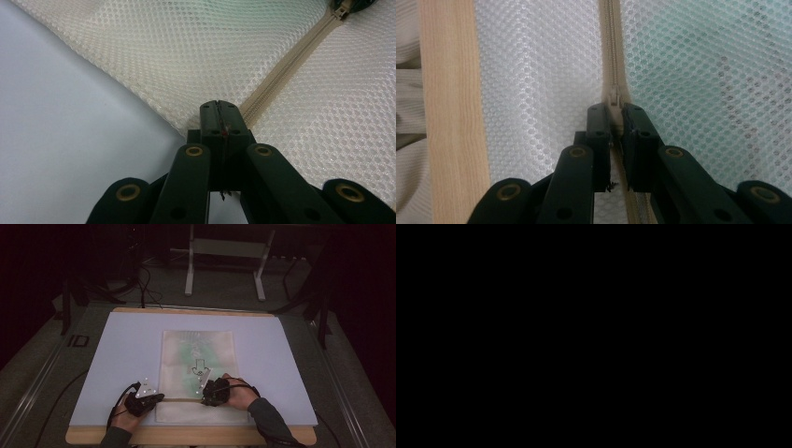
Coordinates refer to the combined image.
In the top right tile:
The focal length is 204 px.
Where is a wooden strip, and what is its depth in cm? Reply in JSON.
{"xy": [447, 93], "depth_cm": 13.9}
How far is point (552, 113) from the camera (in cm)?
12.8
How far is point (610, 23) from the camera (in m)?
0.108
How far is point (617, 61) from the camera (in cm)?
10.6
